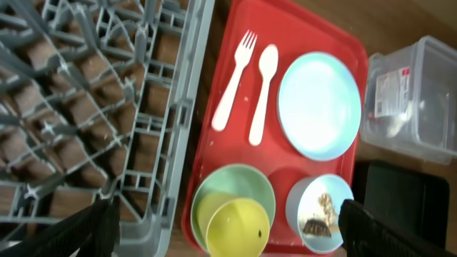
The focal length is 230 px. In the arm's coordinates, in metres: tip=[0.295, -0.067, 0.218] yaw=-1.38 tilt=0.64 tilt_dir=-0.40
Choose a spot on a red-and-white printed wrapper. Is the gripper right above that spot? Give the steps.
Red-and-white printed wrapper: pixel (392, 93)
Going straight down, the gripper lands at: (173, 172)
Gap right in the picture ≈ 0.382 m
Gap up in the picture ≈ 0.117 m
Picture right, in the arm's axes = (cos(yaw), sin(yaw)) = (cos(-1.38), sin(-1.38)) = (0.190, -0.982)
Picture up, in the arm's axes = (-sin(yaw), cos(yaw)) = (0.982, 0.190)
Move = gap right * picture right + gap up * picture up = 0.382 * (0.190, -0.982) + 0.117 * (0.982, 0.190) = (0.187, -0.353) m
Goal = tip + move = (0.295, -0.067) + (0.187, -0.353) = (0.482, -0.420) m
Length of the move = sqrt(0.187^2 + (-0.353)^2) = 0.399 m
Lined up (within 0.02 m)? 0.399 >= 0.02, so no
